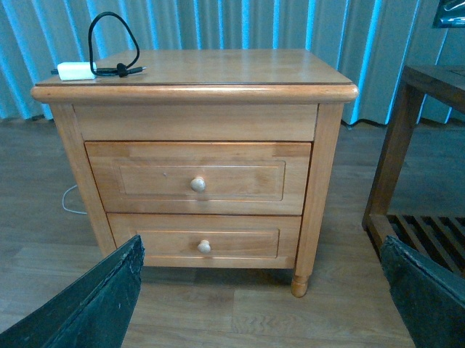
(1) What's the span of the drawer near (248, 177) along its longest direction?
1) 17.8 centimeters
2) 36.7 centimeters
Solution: 2
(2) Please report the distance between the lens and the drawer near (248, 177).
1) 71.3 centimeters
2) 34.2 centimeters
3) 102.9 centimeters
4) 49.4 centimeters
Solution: 4
